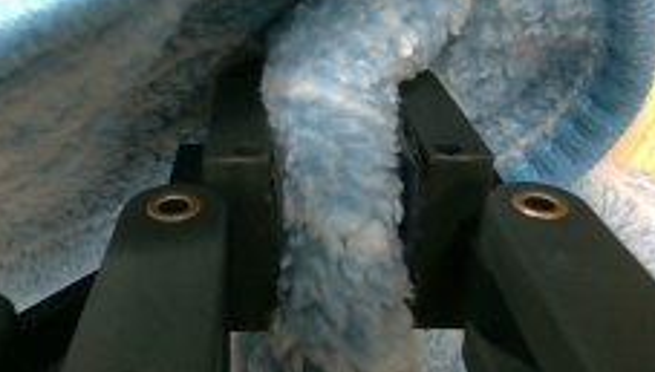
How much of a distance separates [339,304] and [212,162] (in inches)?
0.97

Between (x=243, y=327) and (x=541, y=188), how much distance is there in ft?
0.140

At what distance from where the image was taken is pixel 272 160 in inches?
3.39

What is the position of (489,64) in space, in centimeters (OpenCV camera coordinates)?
(3.0, -2.2, 11.6)

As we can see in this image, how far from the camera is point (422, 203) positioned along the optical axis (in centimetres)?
8.3

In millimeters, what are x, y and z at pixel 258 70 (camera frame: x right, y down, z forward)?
(-11, -19, 101)

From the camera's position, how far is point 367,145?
0.284ft

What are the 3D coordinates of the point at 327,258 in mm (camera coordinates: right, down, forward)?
(0, 9, 84)

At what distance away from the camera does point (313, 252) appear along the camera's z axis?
85 millimetres

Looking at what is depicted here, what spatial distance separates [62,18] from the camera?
2.57 inches

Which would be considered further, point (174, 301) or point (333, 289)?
point (333, 289)

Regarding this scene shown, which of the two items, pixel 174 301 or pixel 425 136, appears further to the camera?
pixel 425 136

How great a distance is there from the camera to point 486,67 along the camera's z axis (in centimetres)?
11.6

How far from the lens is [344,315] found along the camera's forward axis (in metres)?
0.083

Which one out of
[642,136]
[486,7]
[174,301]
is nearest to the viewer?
[174,301]

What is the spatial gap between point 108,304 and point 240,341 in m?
0.033

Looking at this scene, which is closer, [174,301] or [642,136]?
[174,301]

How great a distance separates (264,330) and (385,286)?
18 millimetres

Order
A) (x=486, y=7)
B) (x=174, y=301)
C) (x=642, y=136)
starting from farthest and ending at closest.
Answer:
1. (x=642, y=136)
2. (x=486, y=7)
3. (x=174, y=301)

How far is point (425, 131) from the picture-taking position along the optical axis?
0.085 meters

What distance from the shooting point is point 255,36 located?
0.321ft

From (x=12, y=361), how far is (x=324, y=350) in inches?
1.50
